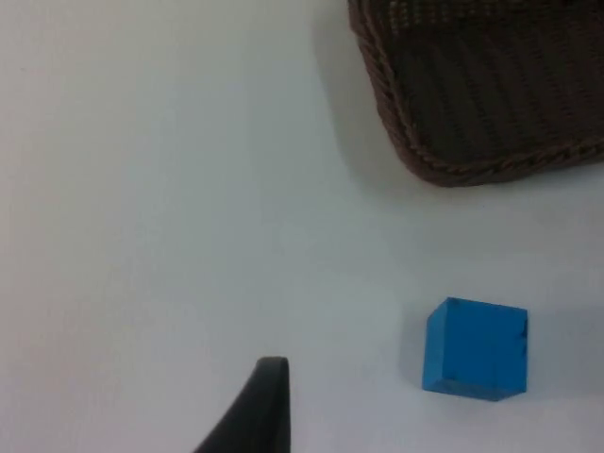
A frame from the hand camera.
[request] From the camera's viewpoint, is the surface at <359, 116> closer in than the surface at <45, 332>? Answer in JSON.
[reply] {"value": false}
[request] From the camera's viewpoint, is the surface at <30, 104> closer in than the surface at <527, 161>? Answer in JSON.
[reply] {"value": false}
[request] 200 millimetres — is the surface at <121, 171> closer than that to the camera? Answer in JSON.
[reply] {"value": false}
